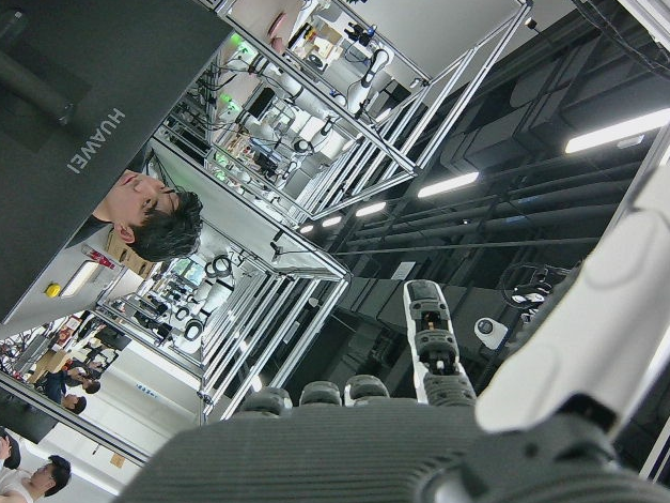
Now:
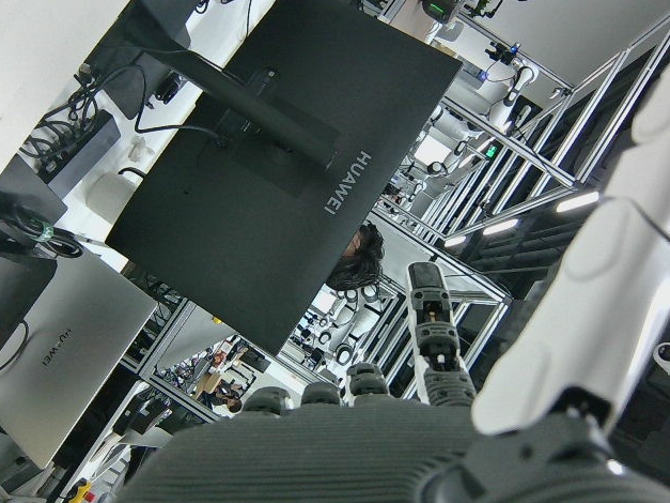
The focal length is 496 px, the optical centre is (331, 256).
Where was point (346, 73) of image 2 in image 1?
[105, 23]
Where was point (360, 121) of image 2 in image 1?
[116, 76]
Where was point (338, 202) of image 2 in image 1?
[83, 161]
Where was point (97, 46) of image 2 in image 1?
out of view
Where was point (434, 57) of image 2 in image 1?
[203, 18]
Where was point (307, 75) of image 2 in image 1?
[60, 21]
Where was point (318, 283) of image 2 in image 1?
[55, 246]
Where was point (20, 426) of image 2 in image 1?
out of view
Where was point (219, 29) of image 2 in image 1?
out of view
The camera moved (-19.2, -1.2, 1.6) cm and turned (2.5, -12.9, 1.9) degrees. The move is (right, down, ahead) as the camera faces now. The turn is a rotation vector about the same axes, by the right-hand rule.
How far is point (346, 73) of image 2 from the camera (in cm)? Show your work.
Same point in image 1: (105, 23)
Lens distortion: small
With the camera's turn undone = (105, 23) rotated by (-2.5, 12.9, -1.9) degrees = (226, 70)
Parallax in x = 226 − 346 = -120 px
Pixels from centre = 226 − 331 = -105 px
Depth = (focal length × move right − pixels from centre × move ahead) ÷ parallax = (496 × (-19.2) − (-105) × 1.6) ÷ (-120) = (-9523.2 − (-168)) ÷ (-120) = -9355.2 ÷ (-120) = 78.0 cm
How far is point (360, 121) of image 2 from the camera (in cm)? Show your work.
Same point in image 1: (116, 76)
Lens distortion: small
With the camera's turn undone = (116, 76) rotated by (-2.5, 12.9, -1.9) degrees = (236, 116)
Parallax in x = 236 − 360 = -124 px
Pixels from centre = 236 − 331 = -95 px
Depth = (focal length × move right − pixels from centre × move ahead) ÷ parallax = (496 × (-19.2) − (-95) × 1.6) ÷ (-124) = (-9523.2 − (-152)) ÷ (-124) = -9371.2 ÷ (-124) = 75.6 cm
